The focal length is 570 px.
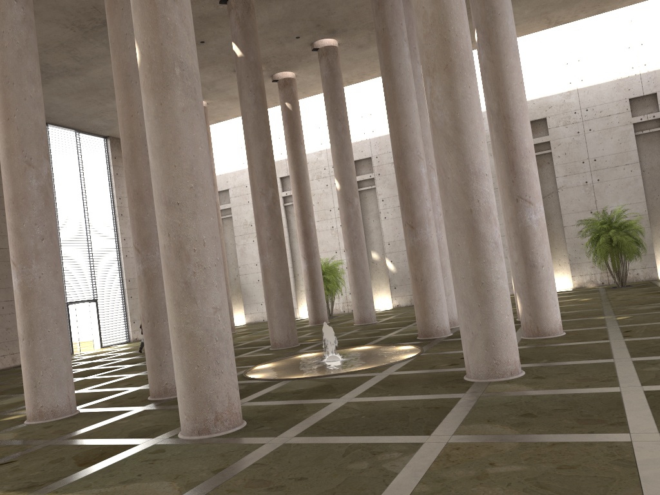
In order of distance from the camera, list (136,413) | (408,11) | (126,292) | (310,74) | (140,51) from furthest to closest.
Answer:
(126,292), (310,74), (408,11), (136,413), (140,51)

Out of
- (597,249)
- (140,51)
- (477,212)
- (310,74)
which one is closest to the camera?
(140,51)

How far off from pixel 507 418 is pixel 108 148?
27319 millimetres

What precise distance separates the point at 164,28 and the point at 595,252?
1950 cm

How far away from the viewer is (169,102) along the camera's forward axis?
7402 millimetres

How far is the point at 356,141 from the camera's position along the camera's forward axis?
91.6ft

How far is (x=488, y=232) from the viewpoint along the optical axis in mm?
8307

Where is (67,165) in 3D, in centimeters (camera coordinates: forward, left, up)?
(2681, 1232, 382)

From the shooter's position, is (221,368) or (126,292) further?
(126,292)

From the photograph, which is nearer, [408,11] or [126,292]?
[408,11]

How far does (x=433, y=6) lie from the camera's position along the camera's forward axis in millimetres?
8515

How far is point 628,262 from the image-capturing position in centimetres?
2309

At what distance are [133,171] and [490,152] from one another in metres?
18.4

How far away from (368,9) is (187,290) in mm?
14899

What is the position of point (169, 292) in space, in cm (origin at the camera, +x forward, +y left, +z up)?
(737, 207, -59)

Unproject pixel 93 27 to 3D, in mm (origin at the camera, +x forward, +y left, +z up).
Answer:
(17781, 7349, 6847)

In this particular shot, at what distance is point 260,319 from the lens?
30226mm

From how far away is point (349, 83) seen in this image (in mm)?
26103

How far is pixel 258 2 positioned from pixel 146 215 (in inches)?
391

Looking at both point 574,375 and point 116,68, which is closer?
point 574,375

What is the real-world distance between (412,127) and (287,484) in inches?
423

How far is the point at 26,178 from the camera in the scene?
32.8 ft

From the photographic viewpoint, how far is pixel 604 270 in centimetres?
2345
